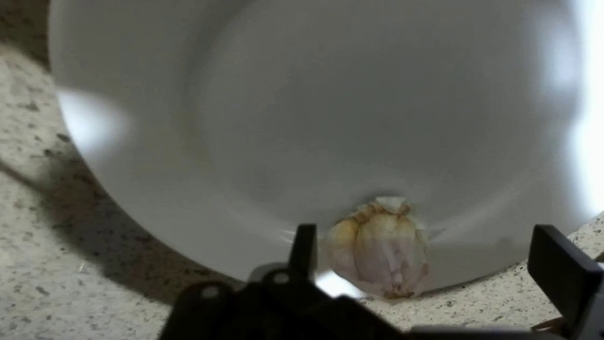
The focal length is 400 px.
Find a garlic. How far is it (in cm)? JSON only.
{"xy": [382, 253], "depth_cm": 17.9}
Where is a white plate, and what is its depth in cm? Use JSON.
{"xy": [377, 108], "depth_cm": 15.1}
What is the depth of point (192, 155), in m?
0.152
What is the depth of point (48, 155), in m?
0.162
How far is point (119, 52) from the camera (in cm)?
11.5
